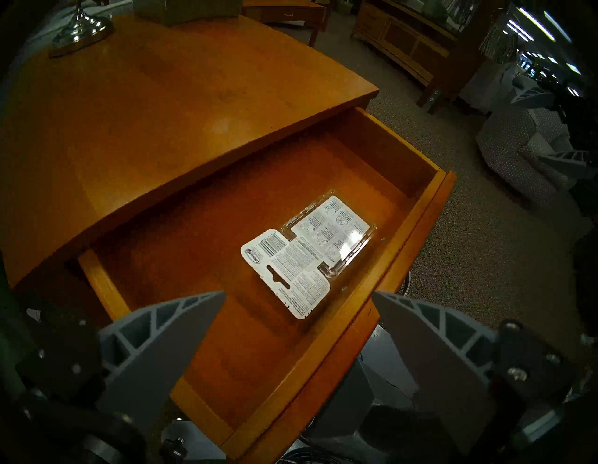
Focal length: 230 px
For this photo, is point (327, 316) or point (421, 211) closer to the camera?
(A) point (421, 211) (B) point (327, 316)
-> (B) point (327, 316)
What's the camera's distance to point (201, 163)?
(A) 7.8 inches (B) 17.5 inches (C) 11.7 inches (D) 5.2 inches
-> (A) 7.8 inches
As seen in the photo, which lies farther from the camera: point (329, 344) or point (268, 192)?
(A) point (329, 344) (B) point (268, 192)
-> (B) point (268, 192)
depth of point (120, 262)
(A) 15.0 inches (B) 9.0 inches
-> (B) 9.0 inches
Can you tell how far point (110, 157) is from the camera?
(A) 3.3 inches (B) 7.0 inches
-> (B) 7.0 inches
How far is point (120, 262) from point (110, 157)?
(A) 6.9 inches (B) 4.6 inches
-> (B) 4.6 inches
